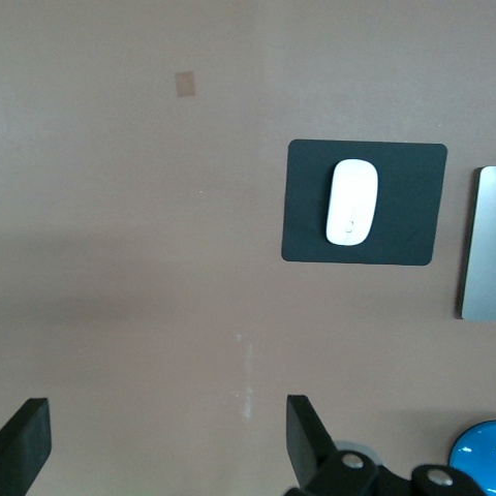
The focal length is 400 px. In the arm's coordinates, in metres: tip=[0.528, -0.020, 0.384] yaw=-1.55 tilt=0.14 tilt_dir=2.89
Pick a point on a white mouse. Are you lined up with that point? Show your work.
White mouse: at (353, 191)
Where the gripper would land: (198, 235)
Gap right in the image ≈ 0.200 m
Gap up in the image ≈ 0.058 m
Image right, in the arm's axes = (cos(yaw), sin(yaw)) = (cos(-1.55), sin(-1.55)) = (0.021, -1.000)
Image up, in the arm's axes = (-sin(yaw), cos(yaw)) = (1.000, 0.021)
Move = gap right × image right + gap up × image up = 0.200 × (0.021, -1.000) + 0.058 × (1.000, 0.021) = (0.062, -0.199) m
Target = tip + move = (0.528, -0.020) + (0.062, -0.199) = (0.590, -0.219) m
Length of the move = √(0.062² + (-0.199)²) = 0.208 m
Lined up (within 0.02 m)? 0.208 ≥ 0.02, so no
